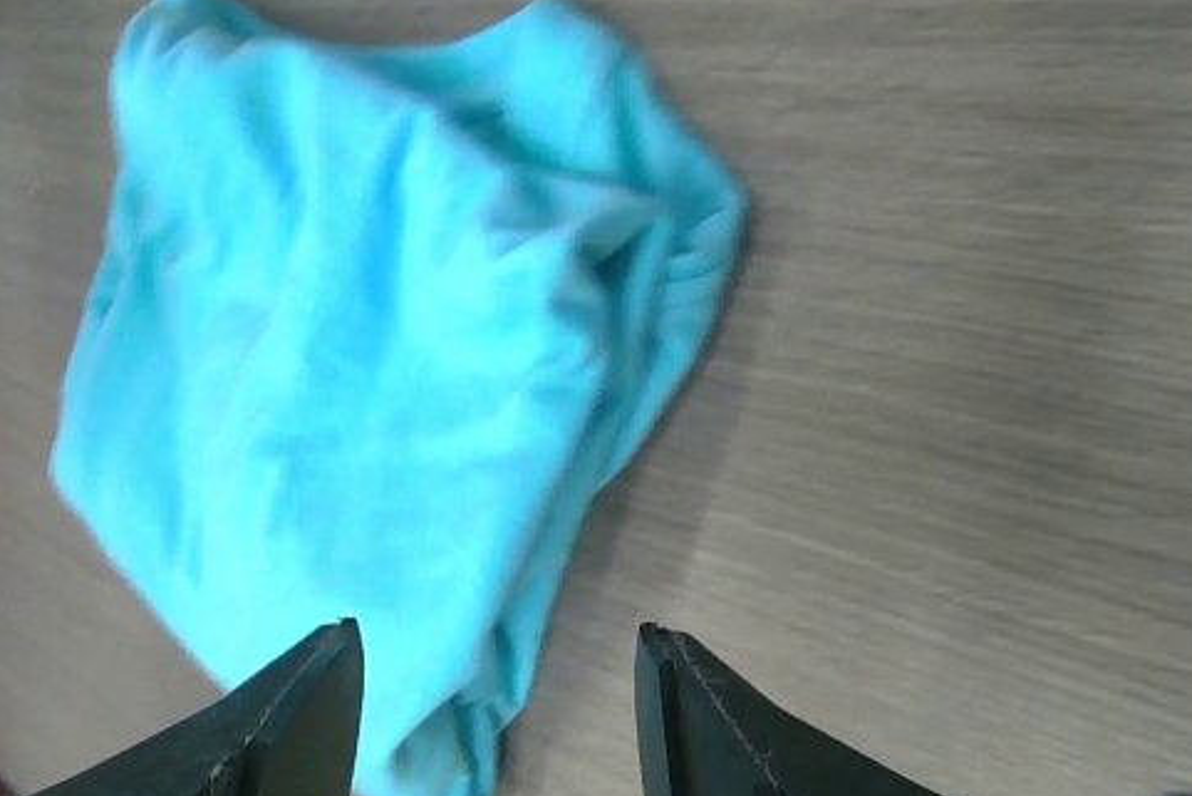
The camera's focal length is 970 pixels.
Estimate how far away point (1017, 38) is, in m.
0.178
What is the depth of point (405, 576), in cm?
23.7
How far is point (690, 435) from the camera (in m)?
0.234
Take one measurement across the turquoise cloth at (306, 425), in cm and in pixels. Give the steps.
Actual size ≈ 20.1 cm
Edges: (200, 660), (486, 30)
Size in the image = √((486 − 200)² + (660 − 30)²) = 692 px
